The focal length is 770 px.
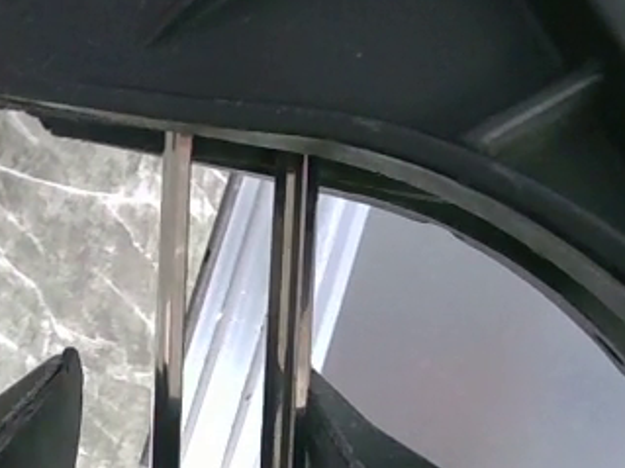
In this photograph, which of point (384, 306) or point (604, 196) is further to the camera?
point (384, 306)

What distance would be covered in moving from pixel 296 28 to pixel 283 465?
6.2 cm

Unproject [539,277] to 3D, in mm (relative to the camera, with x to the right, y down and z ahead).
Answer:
(34, 7, 122)

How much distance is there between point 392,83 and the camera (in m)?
0.096

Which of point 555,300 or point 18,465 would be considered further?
point 555,300

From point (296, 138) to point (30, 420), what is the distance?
54 millimetres

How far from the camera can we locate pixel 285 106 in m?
0.097

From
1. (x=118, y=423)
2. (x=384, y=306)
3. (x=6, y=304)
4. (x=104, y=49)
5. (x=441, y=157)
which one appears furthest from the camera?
(x=384, y=306)

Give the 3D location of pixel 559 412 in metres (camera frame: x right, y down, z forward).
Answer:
(0.181, 0.133, 0.587)

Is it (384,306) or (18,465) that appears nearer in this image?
(18,465)

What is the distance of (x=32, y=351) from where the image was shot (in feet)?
1.152

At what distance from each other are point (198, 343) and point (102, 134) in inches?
10.97

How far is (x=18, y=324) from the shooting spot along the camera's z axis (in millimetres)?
347

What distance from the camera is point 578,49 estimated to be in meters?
0.086

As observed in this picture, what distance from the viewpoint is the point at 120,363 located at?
37.9 cm

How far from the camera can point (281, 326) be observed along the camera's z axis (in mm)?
115

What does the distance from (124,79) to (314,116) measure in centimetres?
3.0

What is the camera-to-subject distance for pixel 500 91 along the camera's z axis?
0.093 meters

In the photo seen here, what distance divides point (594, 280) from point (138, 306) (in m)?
0.324

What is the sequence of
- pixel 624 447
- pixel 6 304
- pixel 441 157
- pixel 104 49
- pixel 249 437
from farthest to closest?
pixel 624 447, pixel 249 437, pixel 6 304, pixel 104 49, pixel 441 157

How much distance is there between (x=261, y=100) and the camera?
0.328 feet

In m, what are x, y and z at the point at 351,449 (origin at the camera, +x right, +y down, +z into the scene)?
(0.005, 0.028, 0.098)

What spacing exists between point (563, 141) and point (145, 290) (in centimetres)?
32.3
